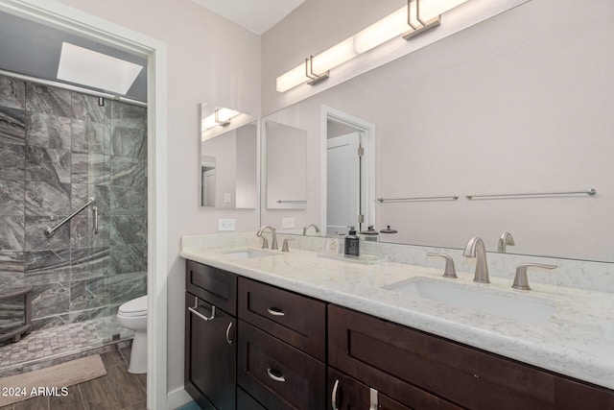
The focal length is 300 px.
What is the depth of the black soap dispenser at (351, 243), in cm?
152.9
